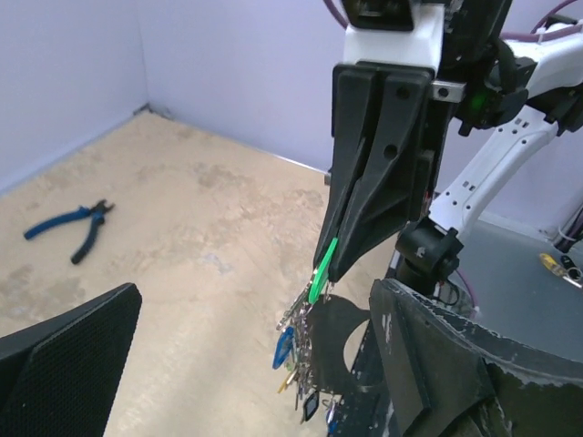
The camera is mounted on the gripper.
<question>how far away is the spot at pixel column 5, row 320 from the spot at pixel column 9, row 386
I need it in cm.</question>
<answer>60</answer>
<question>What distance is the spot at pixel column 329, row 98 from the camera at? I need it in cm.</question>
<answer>85</answer>
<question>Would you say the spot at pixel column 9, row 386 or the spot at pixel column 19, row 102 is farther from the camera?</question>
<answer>spot at pixel column 19, row 102</answer>
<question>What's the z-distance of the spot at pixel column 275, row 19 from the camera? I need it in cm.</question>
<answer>80</answer>
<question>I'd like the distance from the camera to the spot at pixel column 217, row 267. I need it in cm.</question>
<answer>66</answer>
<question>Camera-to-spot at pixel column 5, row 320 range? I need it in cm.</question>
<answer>54</answer>
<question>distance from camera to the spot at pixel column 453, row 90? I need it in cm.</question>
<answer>23</answer>
